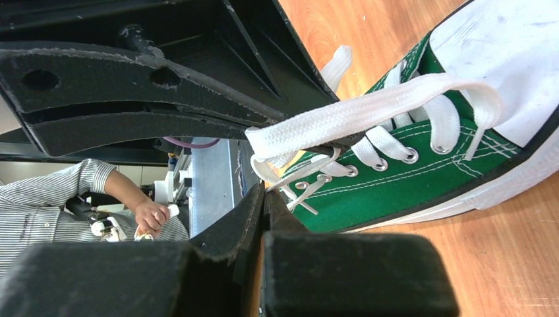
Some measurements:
Prompt: Work out how far pixel [472, 157] is from the camera's viewpoint. Use millimeters. Roughly is fine.
Response: approximately 126 millimeters

Prompt: Now find how far pixel [396, 229] is from pixel [472, 157]. Use millimeters. Roughly is fine.
Response: approximately 92 millimeters

Prompt: the depth at pixel [235, 172] in millimeters? Roughly is fine.
Response: approximately 517 millimeters

Prompt: Distance of pixel [200, 44] from the lens in millimeters? Roughly is fine.
Response: approximately 114 millimeters

Prompt: Give me the direct distance from pixel [403, 242] to pixel [156, 20]. Use millimeters. Roughly is fine.
Response: approximately 103 millimeters

Prompt: closest to cam between pixel [403, 242] and pixel [396, 229]?
Response: pixel [403, 242]

Prompt: i need the depth for pixel [235, 104]
Use millimeters. Roughly is fine.
Response: approximately 101 millimeters

